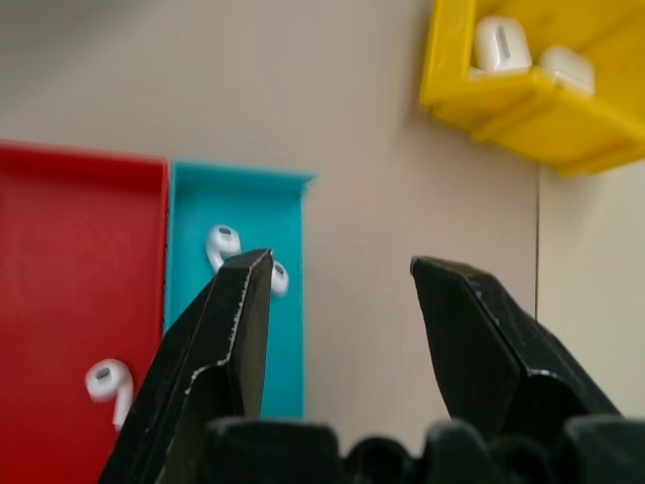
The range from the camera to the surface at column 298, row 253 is 0.222 m.
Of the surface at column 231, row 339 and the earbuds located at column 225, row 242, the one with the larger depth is the earbuds located at column 225, row 242.
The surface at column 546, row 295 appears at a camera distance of 0.288 m.
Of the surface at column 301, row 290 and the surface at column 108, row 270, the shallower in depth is the surface at column 108, row 270.
